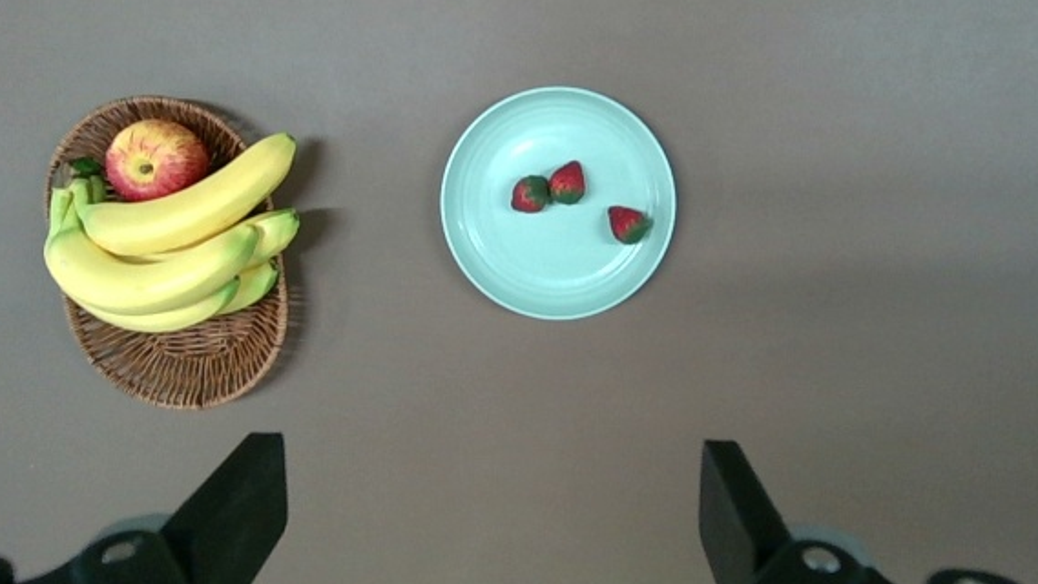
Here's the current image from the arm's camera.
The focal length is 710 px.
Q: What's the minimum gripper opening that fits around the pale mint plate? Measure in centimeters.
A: 19.9cm
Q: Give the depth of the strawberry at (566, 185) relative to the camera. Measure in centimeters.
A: 58.9cm
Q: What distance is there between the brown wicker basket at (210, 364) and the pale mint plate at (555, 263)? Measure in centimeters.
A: 33.4cm
